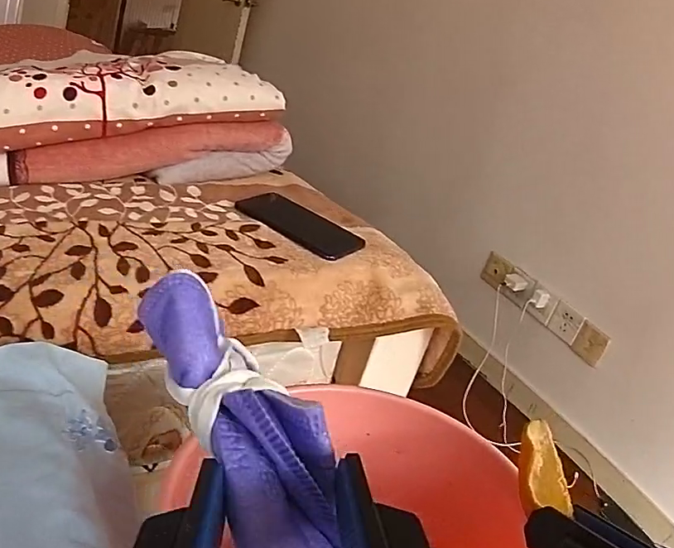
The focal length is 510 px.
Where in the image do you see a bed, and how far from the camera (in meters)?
(31, 260), 0.390 meters

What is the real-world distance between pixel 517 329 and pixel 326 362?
0.933 metres

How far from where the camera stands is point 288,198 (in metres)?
0.676

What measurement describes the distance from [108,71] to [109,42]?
119.68 inches

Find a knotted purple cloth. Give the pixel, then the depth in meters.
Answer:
(271, 483), 0.113 meters

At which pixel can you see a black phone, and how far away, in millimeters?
(300, 224), 595 millimeters

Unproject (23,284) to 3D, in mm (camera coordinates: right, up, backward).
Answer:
(-257, -2, -365)

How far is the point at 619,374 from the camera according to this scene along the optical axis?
1.104 metres

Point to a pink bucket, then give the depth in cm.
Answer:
(445, 459), 32.3 cm

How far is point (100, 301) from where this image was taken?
15.21 inches

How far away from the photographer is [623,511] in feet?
3.360

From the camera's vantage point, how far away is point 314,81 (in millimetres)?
2032

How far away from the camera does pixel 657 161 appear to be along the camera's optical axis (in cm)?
101.8

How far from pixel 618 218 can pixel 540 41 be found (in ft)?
1.722

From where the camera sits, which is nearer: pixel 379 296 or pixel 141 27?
pixel 379 296

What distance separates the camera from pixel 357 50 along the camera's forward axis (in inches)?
71.44

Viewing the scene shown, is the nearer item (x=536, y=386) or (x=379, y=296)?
(x=379, y=296)

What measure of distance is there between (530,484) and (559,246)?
1182mm

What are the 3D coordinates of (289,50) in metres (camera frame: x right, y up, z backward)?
(-0.191, 1.021, -2.162)

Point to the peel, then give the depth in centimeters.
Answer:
(546, 475), 19.0 centimeters

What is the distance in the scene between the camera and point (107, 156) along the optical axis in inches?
22.02
